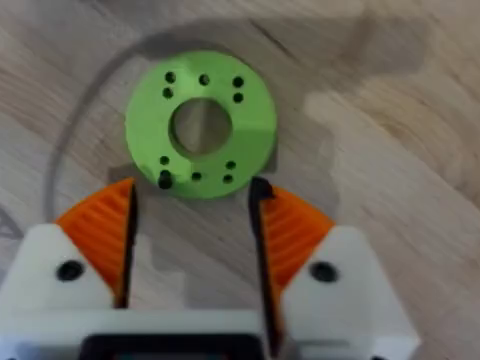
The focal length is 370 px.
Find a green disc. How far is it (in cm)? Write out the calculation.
Pixel: (200, 74)
Opposite edges: (126, 124), (275, 124)
Apparent size = 275 − 126 = 149 px
Physical size ≈ 8.6 cm
Depth = focal length × physical size ÷ apparent size = 370 × 8.6 ÷ 149 = 21.4 cm
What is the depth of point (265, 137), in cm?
21.1
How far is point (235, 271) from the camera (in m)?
0.26
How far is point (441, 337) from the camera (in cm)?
26.8
